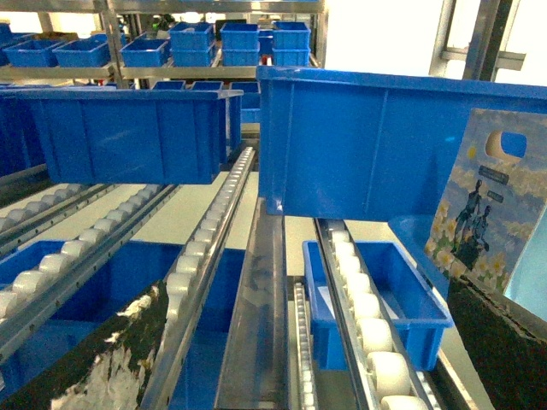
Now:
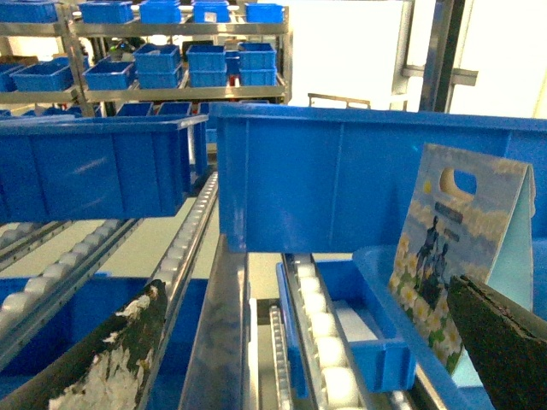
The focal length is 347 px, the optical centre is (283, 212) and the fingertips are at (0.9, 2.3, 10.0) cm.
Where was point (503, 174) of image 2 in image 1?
out of view
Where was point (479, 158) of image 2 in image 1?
[531, 117]
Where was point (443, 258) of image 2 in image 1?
[484, 220]
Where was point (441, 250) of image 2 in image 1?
[483, 212]
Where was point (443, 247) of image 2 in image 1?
[485, 209]
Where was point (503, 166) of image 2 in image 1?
out of view
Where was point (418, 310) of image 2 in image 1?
[454, 272]
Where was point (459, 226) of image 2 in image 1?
[504, 187]
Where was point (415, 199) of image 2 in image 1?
[458, 164]
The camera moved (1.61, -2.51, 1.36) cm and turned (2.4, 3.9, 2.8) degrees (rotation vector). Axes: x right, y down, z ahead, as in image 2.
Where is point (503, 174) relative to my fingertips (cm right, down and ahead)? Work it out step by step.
Match in image 1: out of view, so can't triangulate
Estimated depth ≈ 20.9 cm
Right of the camera = (x − centre x) × depth / focal length = (503 − 283) × 20.9 / 347 = 13.3 cm
Down from the camera = (y − centre y) × depth / focal length = (174 − 212) × 20.9 / 347 = -2.3 cm
Offset = (right, down, depth) − fingertips = (13.3, -2.3, 20.9) − (0.9, 2.3, 10.0) = (12.4, -4.6, 10.9) cm
Would the fingertips close on that exact spot? no
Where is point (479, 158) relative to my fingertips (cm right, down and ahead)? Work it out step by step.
Match in image 1: (531, 117)
Lens distortion: small
Corrected for the turn = (531, 117) rotated by (-2.4, -3.9, -2.8) degrees = (490, 125)
Parallax in y = 125 − 158 = -33 px
Pixels from centre = 125 − 212 = -87 px
Depth = (focal length × move down − pixels from centre × move ahead) / parallax = (347 × (-2.51) − (-87) × 1.36) / (-33) = (-870.97 − (-118.32)) / (-33) = -752.65 / (-33) = 22.8 cm
Right of the camera = (x − centre x) × depth / focal length = (479 − 283) × 22.8 / 347 = 12.9 cm
Down from the camera = (y − centre y) × depth / focal length = (158 − 212) × 22.8 / 347 = -3.5 cm
Offset = (right, down, depth) − fingertips = (12.9, -3.5, 22.8) − (0.9, 2.3, 10.0) = (12.0, -5.8, 12.8) cm
Would the fingertips close on that exact spot? no
